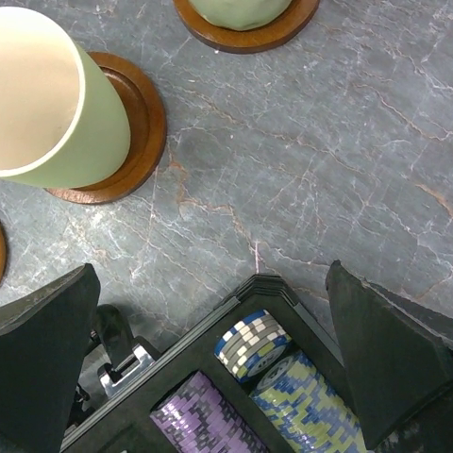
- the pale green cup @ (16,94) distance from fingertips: 7 inches
